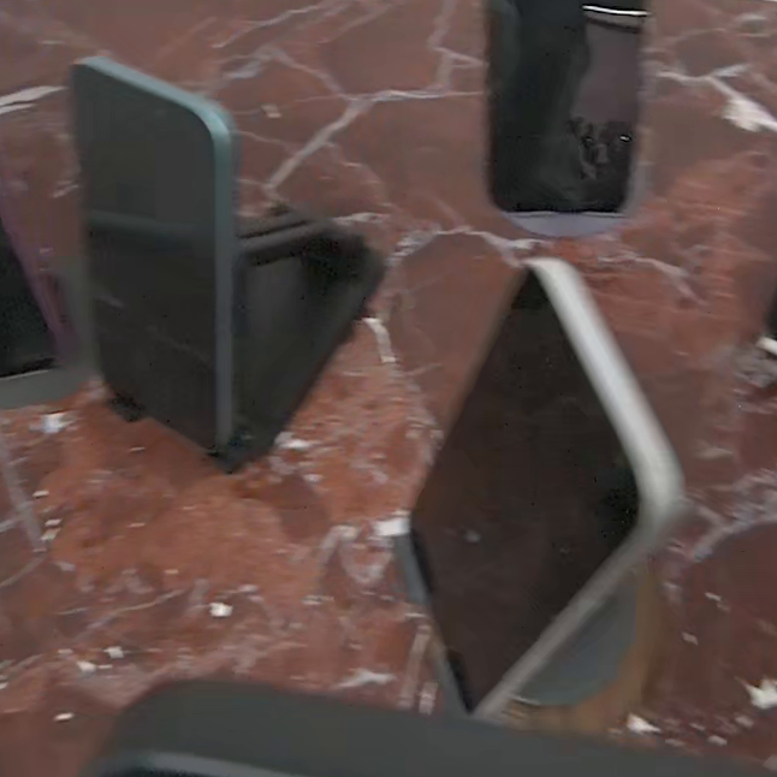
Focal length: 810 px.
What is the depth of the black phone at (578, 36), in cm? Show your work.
Physical size ≈ 6.8 cm
Endpoints: (488, 36), (642, 36)
Size in pixels = 642 − 488 = 154 px
Distance = focal length × physical size ÷ size in pixels = 810 × 6.8 ÷ 154 = 35.8 cm
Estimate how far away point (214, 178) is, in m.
0.282
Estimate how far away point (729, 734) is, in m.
0.303
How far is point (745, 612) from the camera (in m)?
0.326
